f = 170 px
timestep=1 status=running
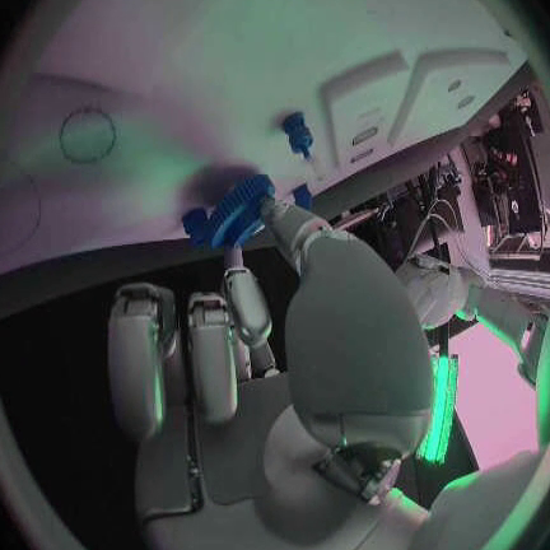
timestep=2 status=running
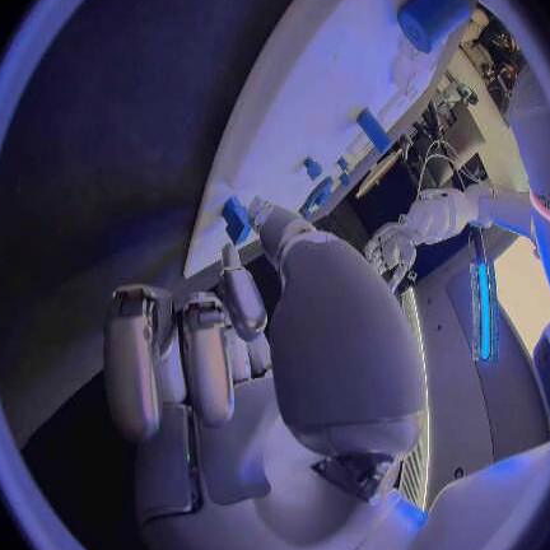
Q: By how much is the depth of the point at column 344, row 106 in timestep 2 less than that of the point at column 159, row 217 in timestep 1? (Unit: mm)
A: 22 millimeters
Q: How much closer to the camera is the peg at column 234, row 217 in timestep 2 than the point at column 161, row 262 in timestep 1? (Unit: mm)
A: 79 millimeters
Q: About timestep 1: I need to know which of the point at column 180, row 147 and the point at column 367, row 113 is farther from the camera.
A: The point at column 367, row 113
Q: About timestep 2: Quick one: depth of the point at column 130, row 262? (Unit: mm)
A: ~96 millimeters
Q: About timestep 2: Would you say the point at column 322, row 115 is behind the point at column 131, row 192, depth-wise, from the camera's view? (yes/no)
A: Yes
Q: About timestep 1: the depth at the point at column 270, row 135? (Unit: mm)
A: ~95 millimeters
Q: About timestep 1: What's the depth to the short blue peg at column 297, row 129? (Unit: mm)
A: ~84 millimeters
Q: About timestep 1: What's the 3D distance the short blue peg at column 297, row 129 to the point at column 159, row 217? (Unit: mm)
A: ~115 millimeters
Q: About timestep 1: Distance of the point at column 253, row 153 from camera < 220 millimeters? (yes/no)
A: Yes
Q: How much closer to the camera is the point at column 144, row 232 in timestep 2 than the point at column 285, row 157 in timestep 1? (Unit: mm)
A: 35 millimeters
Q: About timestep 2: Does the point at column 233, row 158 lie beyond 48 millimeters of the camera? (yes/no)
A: Yes
